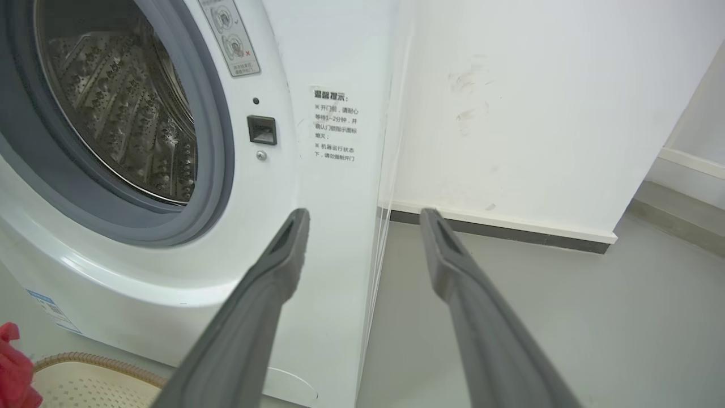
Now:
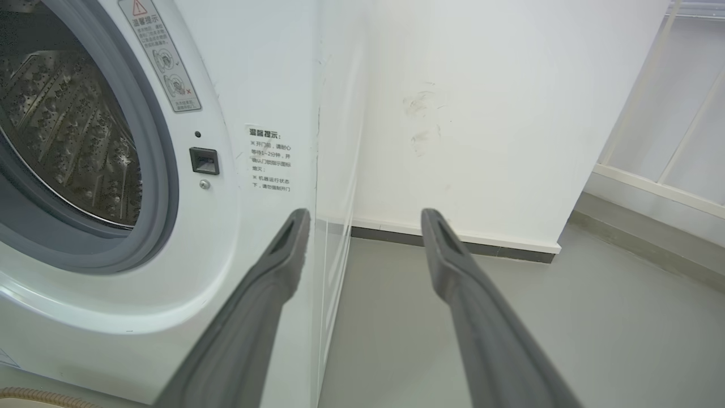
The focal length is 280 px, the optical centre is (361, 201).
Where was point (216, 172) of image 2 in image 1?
[274, 142]
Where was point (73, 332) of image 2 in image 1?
[130, 303]
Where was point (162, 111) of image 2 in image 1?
[220, 77]
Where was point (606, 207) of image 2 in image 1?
[668, 195]
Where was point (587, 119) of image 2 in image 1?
[657, 94]
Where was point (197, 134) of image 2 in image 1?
[255, 100]
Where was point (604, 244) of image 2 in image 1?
[664, 235]
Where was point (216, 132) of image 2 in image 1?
[276, 97]
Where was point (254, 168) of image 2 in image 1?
[317, 135]
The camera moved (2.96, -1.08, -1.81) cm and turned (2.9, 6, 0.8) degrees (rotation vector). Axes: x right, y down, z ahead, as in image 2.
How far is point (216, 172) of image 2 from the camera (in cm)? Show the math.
In image 1: (274, 142)
Lens distortion: small
Corrected for the turn = (274, 142) rotated by (-2.9, -6, -0.8) degrees = (241, 156)
Shift in x = 241 - 216 = 25 px
Pixels from centre = 241 - 361 = -120 px
Depth = (focal length × move right - pixels from centre × move ahead) / shift = (280 × 2.96 - (-120) × (-1.81)) / 25 = (828.8 - 217.2) / 25 = 611.6 / 25 = 24.5 cm
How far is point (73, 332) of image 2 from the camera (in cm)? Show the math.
In image 1: (130, 303)
Lens distortion: too large to triangulate
Depth by eye ≈ 36.3 cm
